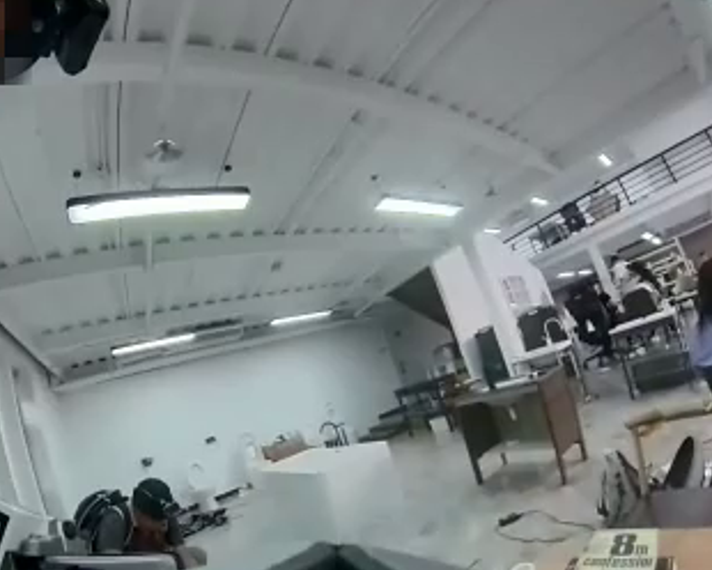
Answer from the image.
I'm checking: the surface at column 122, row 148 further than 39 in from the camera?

yes

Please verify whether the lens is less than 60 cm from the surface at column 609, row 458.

no

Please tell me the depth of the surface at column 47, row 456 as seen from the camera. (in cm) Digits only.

278.1

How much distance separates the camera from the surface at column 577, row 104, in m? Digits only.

3.050

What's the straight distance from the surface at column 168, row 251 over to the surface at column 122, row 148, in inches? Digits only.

49.1

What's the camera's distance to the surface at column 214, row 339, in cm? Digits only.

448.4

